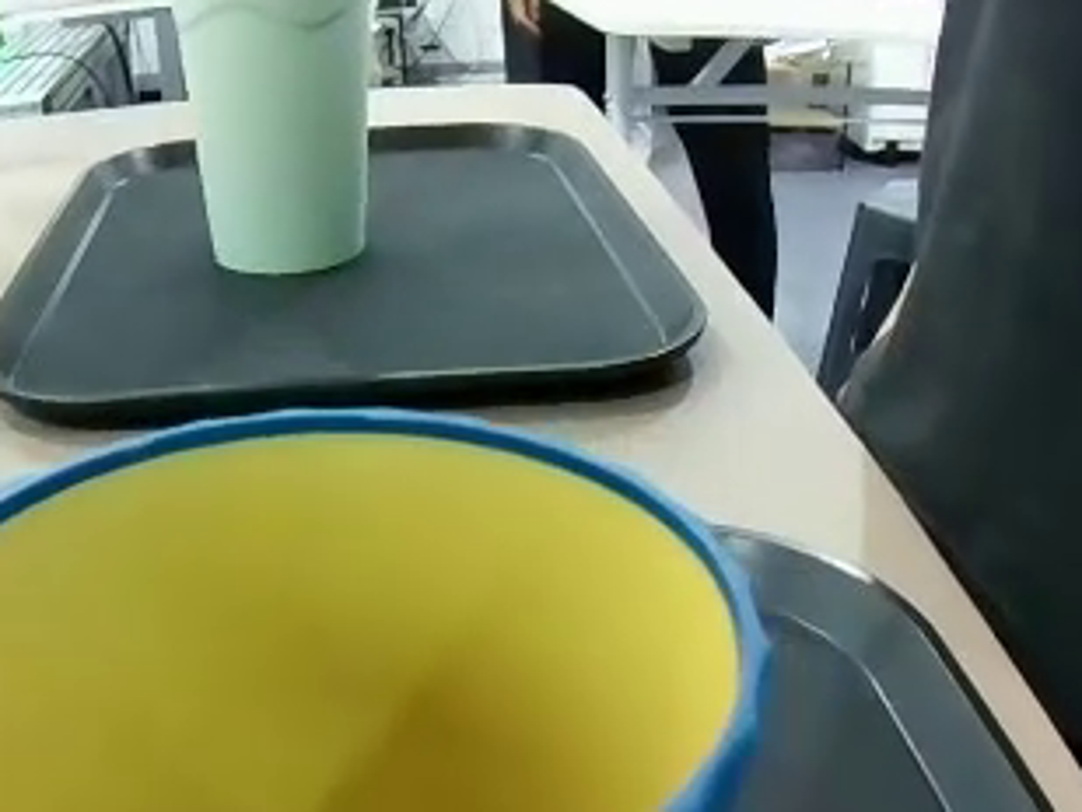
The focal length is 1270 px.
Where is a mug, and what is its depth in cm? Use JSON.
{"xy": [281, 757], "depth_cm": 14.4}
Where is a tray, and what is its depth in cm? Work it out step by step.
Position in the image: (512, 285)
Edge pixels: (8, 292), (665, 253)
Apparent size = √((665 − 8)² + (292 − 253)²) = 658 px
Physical size ≈ 27.0 cm
Distance = focal length × physical size / apparent size = 1270 × 27.0 / 658 = 52.1 cm
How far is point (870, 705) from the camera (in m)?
0.274
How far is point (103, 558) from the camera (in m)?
0.124
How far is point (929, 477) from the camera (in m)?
0.342
